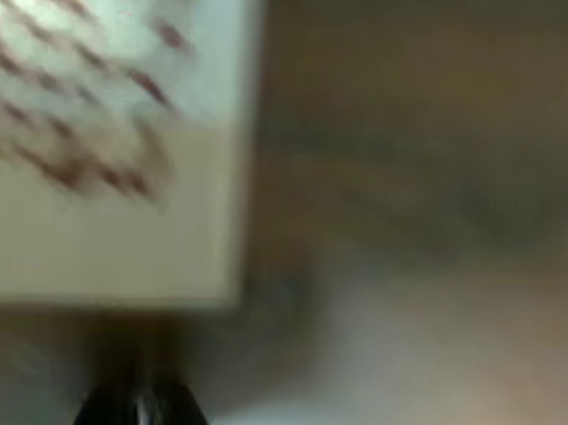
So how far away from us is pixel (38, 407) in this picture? Close to 96 mm.
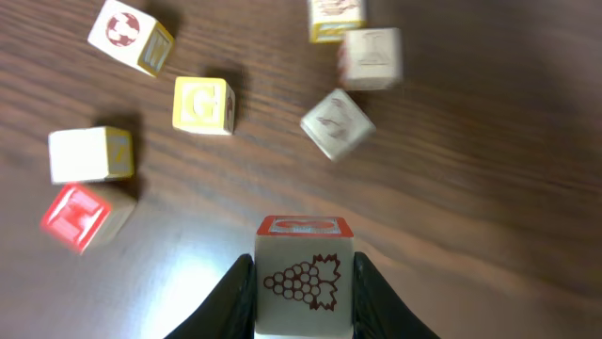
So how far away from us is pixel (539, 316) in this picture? Close to 212 mm.
